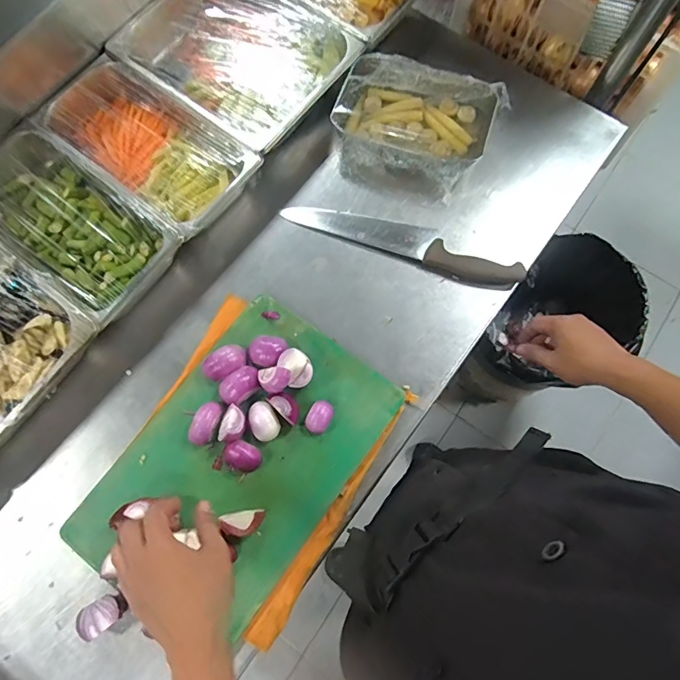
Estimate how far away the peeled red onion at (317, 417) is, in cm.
58.9
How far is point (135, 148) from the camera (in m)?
0.648
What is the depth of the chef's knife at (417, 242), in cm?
66.7
